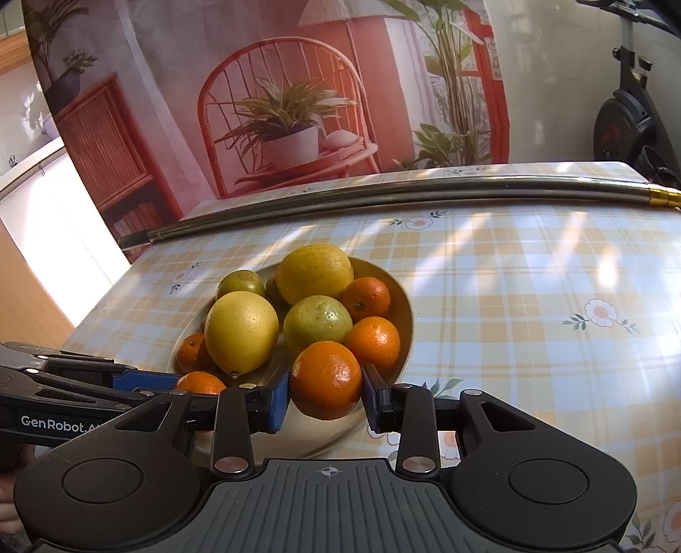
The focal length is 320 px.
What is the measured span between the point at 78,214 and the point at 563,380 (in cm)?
145.1

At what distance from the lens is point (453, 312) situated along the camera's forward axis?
0.230 m

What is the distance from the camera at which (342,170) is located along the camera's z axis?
2.539 ft

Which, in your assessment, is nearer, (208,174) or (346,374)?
(346,374)

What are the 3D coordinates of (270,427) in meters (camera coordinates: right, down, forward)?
(-0.018, 0.041, 0.094)

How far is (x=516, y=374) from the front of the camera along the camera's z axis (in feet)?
0.566

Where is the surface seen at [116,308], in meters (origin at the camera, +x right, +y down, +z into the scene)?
(-0.320, 0.017, 0.408)

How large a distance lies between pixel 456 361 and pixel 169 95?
75.5cm

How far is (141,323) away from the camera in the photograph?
351mm

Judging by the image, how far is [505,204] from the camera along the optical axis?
0.321 meters

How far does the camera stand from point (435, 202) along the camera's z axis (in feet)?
1.203

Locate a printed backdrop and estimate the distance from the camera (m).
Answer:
(298, 106), 0.653 m

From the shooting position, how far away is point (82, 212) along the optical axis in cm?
96.2

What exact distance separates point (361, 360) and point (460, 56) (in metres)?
0.925

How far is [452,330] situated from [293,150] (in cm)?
64.5

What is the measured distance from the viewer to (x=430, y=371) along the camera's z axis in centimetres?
19.8

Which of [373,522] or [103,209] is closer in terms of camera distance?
[373,522]

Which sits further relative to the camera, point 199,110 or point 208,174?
point 208,174
